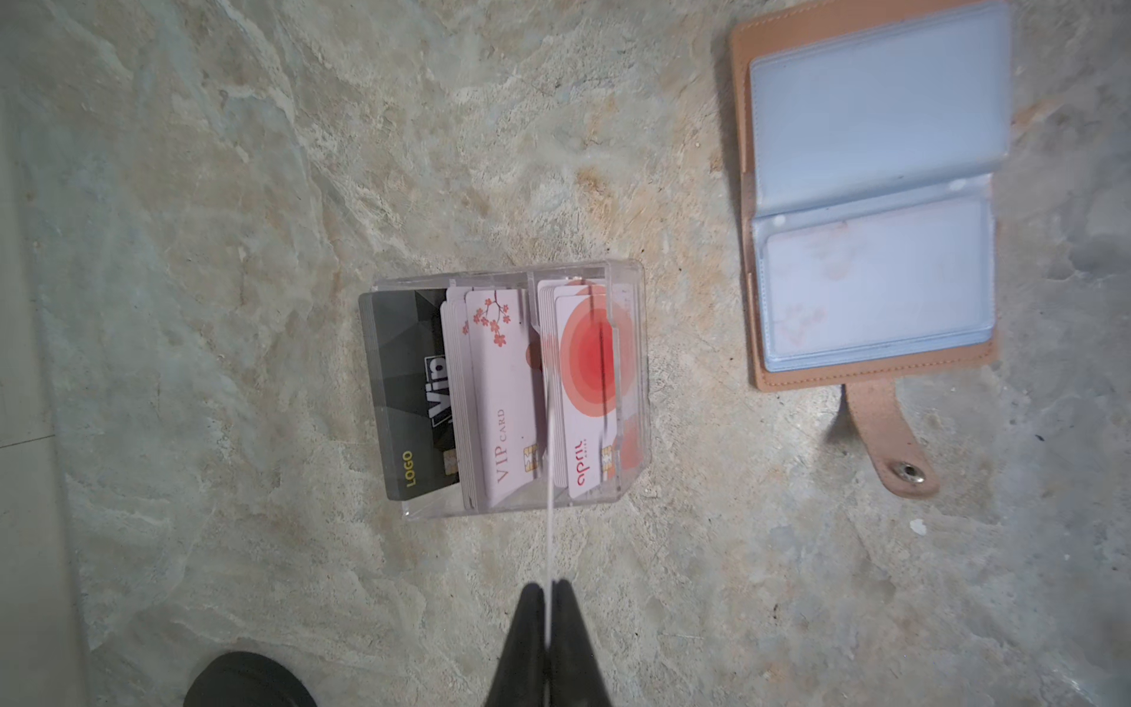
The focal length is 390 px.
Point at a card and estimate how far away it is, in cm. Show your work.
Pixel: (504, 362)
Opposite edges: (498, 290), (518, 488)
Size in the image = √((518 − 498)² + (488 − 290)²) = 199 px
Real size ≈ 8.4 cm
Distance from the camera = focal length × real size ÷ size in the image = 390 × 8.4 ÷ 199 = 16.5 cm
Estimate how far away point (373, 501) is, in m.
0.252
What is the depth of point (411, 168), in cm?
21.3
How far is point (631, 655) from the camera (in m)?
0.241
